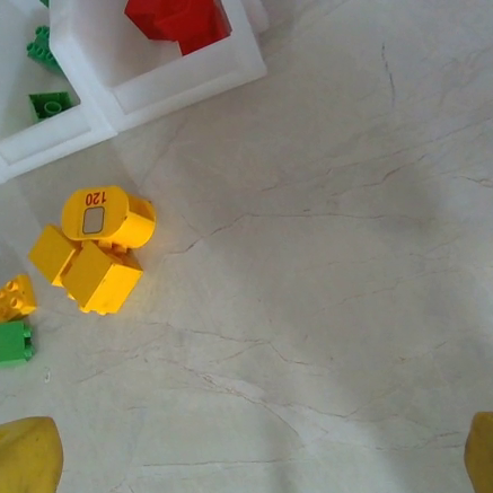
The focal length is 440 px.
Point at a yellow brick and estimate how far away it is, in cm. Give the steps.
Location: (100, 279)
Edges: (82, 310), (115, 253)
Apparent size = √((115 − 82)² + (310 − 253)²) = 66 px
Actual size ≈ 4.5 cm
Depth = focal length × actual size / apparent size = 440 × 4.5 / 66 = 30.0 cm
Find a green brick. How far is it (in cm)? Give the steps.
Location: (6, 341)
Edges: (4, 322), (10, 366)
Apparent size = √((10 − 4)² + (366 − 322)²) = 44 px
Actual size ≈ 3.5 cm
Depth = focal length × actual size / apparent size = 440 × 3.5 / 44 = 35.0 cm
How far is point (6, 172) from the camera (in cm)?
35.8
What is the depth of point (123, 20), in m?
0.322
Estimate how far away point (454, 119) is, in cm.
25.0
